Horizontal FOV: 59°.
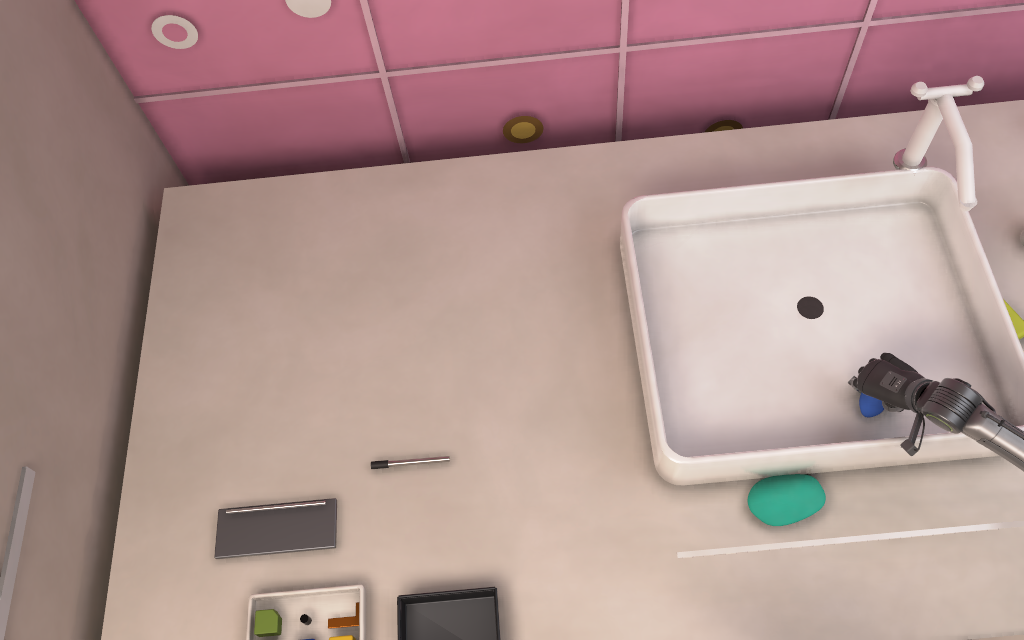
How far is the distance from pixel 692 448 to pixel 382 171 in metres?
1.008

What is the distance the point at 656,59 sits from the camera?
7.443 ft

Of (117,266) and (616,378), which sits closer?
(616,378)

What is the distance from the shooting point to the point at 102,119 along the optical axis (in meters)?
2.062

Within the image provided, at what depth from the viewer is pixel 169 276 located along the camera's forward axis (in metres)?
2.123

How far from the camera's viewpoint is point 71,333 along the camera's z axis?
1.831 meters

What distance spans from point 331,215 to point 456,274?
0.354m

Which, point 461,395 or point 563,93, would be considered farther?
point 563,93

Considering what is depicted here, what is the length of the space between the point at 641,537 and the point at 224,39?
1.454m

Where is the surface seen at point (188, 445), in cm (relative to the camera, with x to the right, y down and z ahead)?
(-68.0, 26.4, 191.2)

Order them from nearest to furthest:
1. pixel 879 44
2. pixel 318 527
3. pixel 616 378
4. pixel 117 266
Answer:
pixel 318 527, pixel 616 378, pixel 117 266, pixel 879 44

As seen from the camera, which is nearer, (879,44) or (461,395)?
(461,395)

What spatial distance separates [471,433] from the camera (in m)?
1.881

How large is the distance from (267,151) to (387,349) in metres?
0.803

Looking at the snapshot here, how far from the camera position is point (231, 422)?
1.931 meters

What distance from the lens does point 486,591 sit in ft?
5.504

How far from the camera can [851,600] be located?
1671 millimetres

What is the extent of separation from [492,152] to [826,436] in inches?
47.85

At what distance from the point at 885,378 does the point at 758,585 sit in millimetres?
453

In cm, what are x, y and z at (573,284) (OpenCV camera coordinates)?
(13.8, -7.9, 203.7)

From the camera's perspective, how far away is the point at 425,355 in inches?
77.80

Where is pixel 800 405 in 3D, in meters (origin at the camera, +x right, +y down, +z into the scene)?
(0.584, 0.173, 1.842)

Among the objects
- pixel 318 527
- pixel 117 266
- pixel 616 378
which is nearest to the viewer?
pixel 318 527
